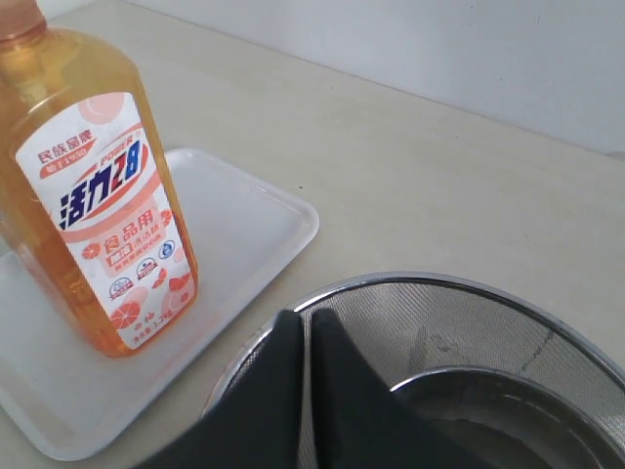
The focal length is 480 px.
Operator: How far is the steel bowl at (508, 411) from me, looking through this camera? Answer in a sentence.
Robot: The z-distance from the camera to the steel bowl at (508, 411) is 25.3 centimetres.
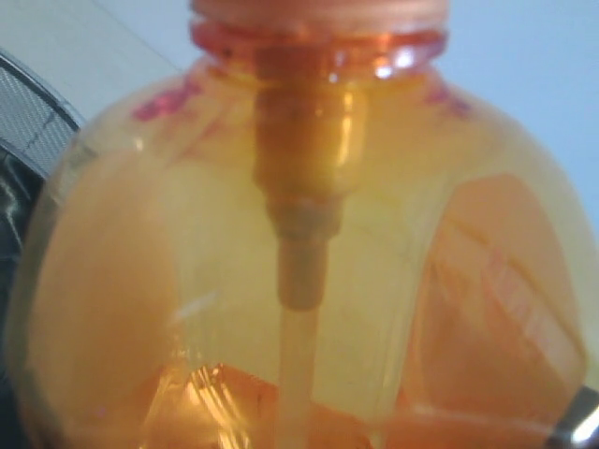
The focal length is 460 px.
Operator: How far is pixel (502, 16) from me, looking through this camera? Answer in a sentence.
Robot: The z-distance from the camera to pixel (502, 16) is 41.5 centimetres.
